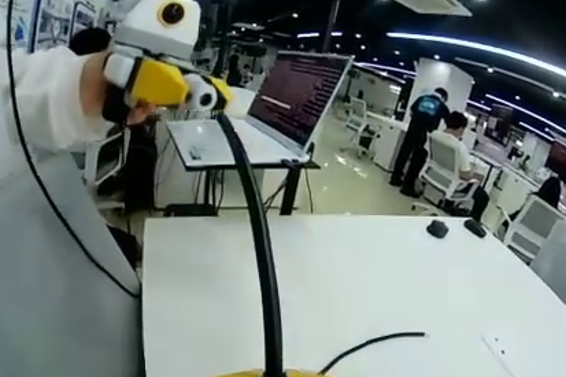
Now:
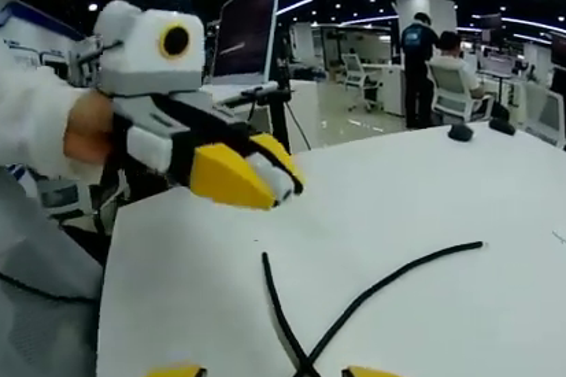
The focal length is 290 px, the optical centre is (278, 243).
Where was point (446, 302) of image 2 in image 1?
[390, 370]
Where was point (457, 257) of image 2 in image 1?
[404, 341]
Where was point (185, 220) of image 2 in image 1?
[209, 255]
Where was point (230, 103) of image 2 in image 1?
[265, 165]
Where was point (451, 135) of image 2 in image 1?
[429, 229]
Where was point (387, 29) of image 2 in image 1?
[400, 81]
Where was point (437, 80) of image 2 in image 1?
[433, 152]
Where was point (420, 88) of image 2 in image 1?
[414, 152]
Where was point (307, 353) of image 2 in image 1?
out of view
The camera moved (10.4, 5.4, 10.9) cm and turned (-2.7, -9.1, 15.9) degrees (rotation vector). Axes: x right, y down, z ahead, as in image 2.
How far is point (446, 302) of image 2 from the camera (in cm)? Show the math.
Match in image 1: (390, 370)
Lens distortion: too large to triangulate
Depth by eye ≈ 23.4 cm
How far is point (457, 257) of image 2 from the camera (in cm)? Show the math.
Match in image 1: (404, 341)
Lens distortion: too large to triangulate
Depth by eye ≈ 27.9 cm
